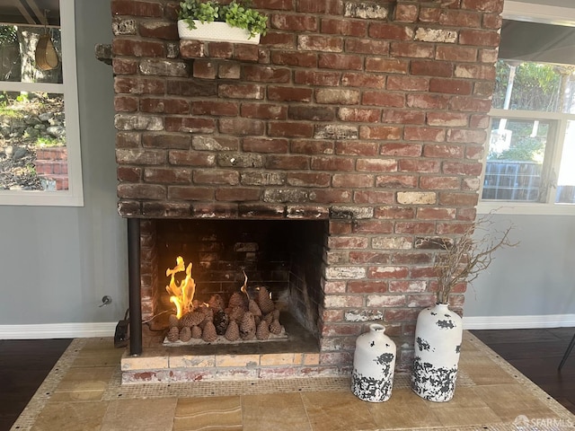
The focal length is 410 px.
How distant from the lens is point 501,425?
1822mm

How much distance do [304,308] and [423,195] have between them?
3.13ft

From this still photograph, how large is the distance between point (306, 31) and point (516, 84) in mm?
1758

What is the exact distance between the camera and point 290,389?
79.3 inches

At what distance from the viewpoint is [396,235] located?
2055 mm

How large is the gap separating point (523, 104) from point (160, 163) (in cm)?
244

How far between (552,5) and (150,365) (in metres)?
3.18

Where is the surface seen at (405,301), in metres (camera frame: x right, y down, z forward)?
(0.61, 0.45, 2.12)

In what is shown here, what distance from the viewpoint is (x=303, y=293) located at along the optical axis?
2430 millimetres

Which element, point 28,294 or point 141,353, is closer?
point 141,353

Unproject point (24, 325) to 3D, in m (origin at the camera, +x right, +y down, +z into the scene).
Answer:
(-1.62, 0.68, 2.51)

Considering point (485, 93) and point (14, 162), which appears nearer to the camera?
point (485, 93)

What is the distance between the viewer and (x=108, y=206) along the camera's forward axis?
245 cm

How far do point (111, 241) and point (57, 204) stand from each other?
14.9 inches

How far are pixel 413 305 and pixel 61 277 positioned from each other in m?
2.08

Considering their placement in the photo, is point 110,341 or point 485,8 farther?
point 110,341

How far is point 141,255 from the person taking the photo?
2.16 m

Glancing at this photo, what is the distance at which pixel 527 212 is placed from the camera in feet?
9.23

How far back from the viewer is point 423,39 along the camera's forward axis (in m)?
1.89

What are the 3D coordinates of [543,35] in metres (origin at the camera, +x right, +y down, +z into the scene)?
(1.71, -1.20, 2.73)

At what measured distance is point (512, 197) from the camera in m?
2.88
